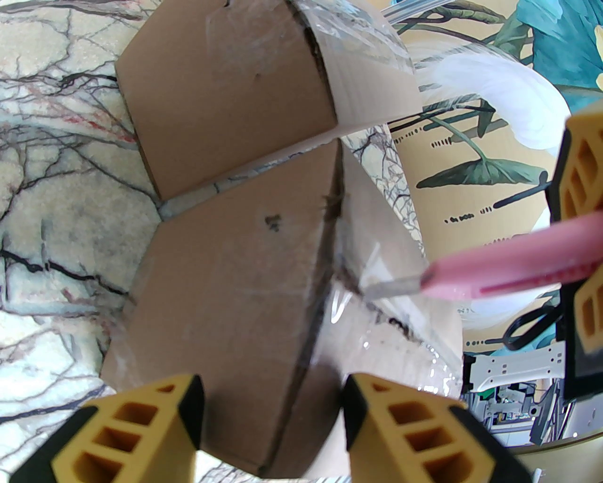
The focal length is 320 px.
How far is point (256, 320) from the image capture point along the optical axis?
0.344 feet

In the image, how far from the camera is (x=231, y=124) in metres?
0.166

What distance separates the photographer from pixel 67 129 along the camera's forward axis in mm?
187

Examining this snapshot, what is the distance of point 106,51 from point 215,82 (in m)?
0.151

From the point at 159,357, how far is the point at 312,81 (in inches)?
5.71

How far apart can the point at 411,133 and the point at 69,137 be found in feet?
2.403

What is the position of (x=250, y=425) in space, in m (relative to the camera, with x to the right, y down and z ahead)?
(-0.007, 0.058, 0.081)

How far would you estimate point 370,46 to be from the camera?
0.179 m

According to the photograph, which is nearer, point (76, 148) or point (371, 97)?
point (371, 97)

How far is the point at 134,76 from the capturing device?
0.201m

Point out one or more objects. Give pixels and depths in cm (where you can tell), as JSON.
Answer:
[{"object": "box", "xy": [235, 283], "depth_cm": 12.4}, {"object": "pink utility knife", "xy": [495, 278]}]

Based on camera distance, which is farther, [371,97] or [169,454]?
[371,97]

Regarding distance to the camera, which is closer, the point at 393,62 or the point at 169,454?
the point at 169,454

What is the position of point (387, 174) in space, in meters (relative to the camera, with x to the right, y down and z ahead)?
(0.228, -0.116, 0.600)

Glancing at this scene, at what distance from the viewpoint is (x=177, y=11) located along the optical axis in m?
0.153

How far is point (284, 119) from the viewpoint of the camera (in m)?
0.145

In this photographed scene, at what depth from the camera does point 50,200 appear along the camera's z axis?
173mm

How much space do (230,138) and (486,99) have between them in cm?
69.3
